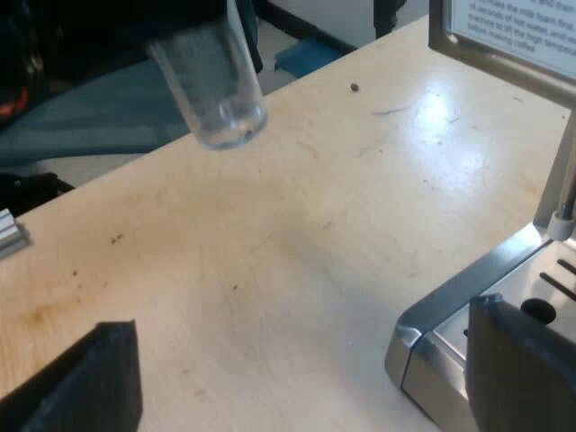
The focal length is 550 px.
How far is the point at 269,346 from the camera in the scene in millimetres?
396

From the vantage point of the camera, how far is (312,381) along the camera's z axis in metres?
0.371

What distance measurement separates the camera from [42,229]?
1.736 feet

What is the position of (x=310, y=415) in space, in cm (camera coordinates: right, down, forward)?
(0.9, 12.1, 35.4)

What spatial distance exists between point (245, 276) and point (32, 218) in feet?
0.794

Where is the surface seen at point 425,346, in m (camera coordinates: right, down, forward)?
(0.073, 0.068, 0.314)

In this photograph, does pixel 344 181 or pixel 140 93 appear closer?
pixel 344 181

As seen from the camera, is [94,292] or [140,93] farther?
[140,93]

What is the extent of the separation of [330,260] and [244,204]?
0.110m

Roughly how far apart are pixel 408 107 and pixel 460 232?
186 mm

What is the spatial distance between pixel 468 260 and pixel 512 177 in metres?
0.104

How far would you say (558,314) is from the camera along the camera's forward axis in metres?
0.314

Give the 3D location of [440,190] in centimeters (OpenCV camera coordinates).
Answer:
(12.6, -3.1, 48.1)

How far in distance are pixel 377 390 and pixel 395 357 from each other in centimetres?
3.5

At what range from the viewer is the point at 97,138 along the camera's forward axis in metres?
1.196

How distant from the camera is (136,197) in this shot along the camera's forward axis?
0.541 m

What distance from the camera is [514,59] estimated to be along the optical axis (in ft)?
0.580

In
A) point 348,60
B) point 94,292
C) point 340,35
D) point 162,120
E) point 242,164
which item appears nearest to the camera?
point 94,292

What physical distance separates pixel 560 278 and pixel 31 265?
16.80 inches

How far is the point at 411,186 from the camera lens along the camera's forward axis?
49.0cm

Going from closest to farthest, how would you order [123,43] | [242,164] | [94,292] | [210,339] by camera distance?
[123,43] < [210,339] < [94,292] < [242,164]

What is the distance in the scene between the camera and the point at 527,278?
334 mm

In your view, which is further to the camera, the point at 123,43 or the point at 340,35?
the point at 340,35
